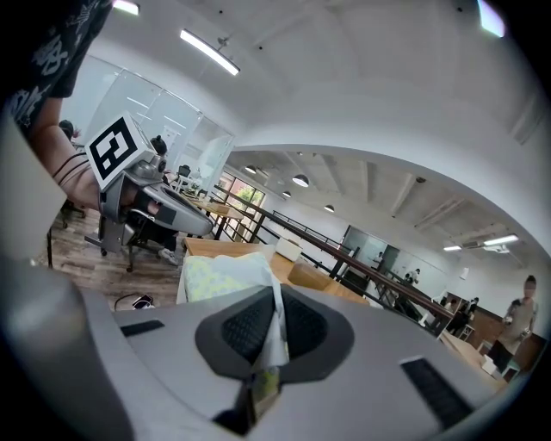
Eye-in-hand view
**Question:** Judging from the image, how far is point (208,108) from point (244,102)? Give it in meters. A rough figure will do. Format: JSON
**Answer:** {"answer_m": 1.1}

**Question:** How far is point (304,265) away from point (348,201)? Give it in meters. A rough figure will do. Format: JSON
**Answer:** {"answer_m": 7.1}

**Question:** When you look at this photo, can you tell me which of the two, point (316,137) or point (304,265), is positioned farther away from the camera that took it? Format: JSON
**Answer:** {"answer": "point (316,137)"}

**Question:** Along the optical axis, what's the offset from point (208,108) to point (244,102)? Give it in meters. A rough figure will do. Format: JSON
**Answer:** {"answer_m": 0.5}

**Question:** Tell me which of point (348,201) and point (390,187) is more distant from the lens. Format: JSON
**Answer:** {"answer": "point (348,201)"}

